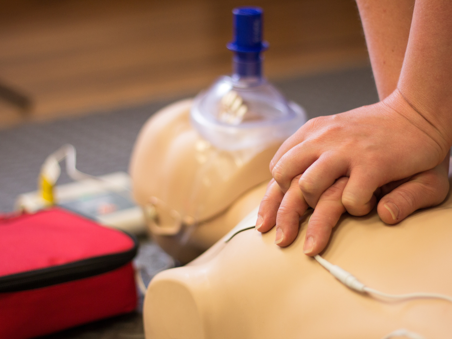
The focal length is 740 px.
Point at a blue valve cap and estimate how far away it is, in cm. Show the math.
Position in the image: (248, 31)
Edge pixels: (248, 6), (248, 52)
Span in pixels = 52 − 6 = 46 px
Physical span ≈ 4.2 cm
Depth = focal length × physical span / span in pixels = 740 × 4.2 / 46 = 67.6 cm
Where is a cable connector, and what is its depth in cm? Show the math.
Position in the image: (342, 275)
Edge pixels: (314, 256), (365, 291)
Span in pixels = √((365 − 314)² + (291 − 256)²) = 62 px
Physical span ≈ 3.7 cm
Depth = focal length × physical span / span in pixels = 740 × 3.7 / 62 = 44.2 cm
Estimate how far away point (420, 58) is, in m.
0.482
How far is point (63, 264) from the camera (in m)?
0.605
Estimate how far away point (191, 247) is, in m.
0.693
